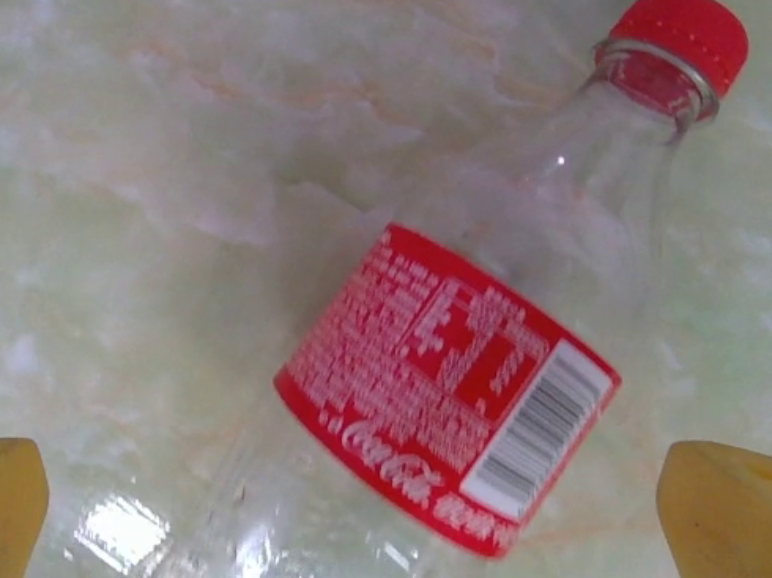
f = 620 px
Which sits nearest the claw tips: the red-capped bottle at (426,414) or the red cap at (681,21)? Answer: The red-capped bottle
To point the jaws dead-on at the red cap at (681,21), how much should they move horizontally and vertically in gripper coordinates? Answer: 73 mm right and 48 mm up
